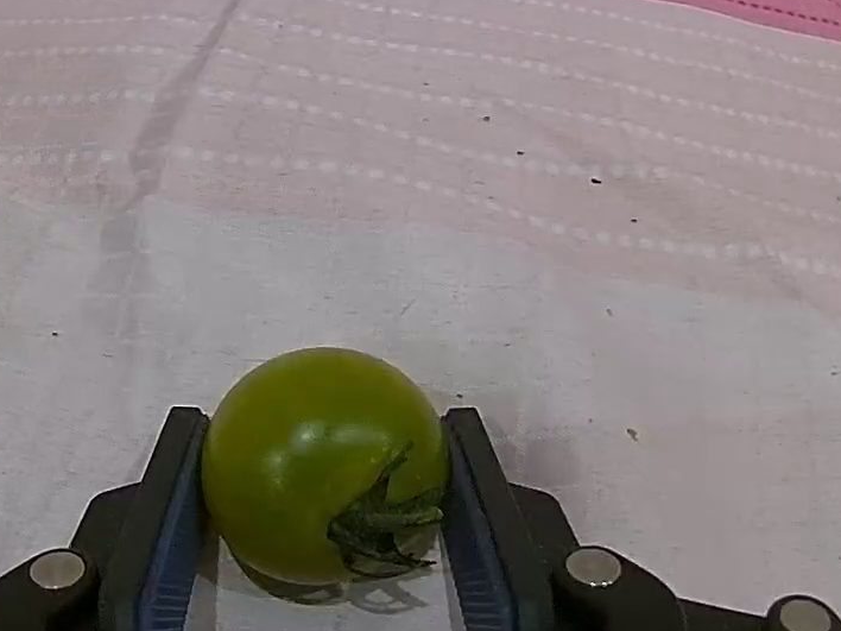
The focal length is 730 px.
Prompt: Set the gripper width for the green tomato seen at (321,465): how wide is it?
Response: 3.5 centimeters

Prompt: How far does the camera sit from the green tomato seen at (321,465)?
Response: 9.6 centimeters

